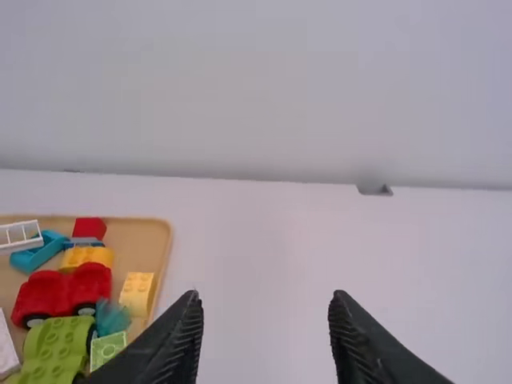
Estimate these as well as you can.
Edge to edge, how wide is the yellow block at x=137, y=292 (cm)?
3.6 centimetres
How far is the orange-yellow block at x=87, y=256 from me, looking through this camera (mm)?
391 millimetres
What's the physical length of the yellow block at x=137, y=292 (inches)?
2.1 inches
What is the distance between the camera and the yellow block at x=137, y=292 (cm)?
36.0 centimetres
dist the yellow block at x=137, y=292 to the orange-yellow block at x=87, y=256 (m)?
0.088 metres
